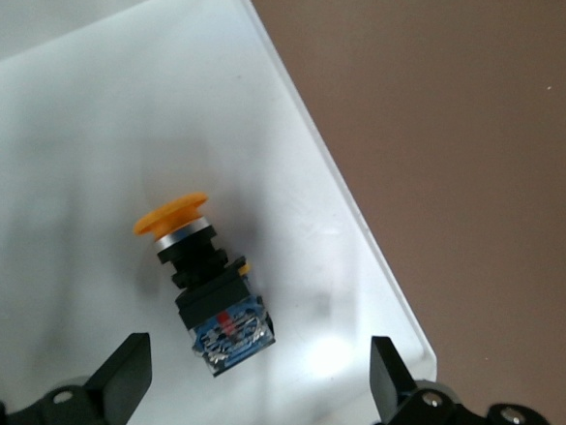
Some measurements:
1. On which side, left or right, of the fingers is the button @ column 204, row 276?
left
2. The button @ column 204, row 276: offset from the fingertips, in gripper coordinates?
left 2.9 cm, up 2.6 cm and forward 1.6 cm
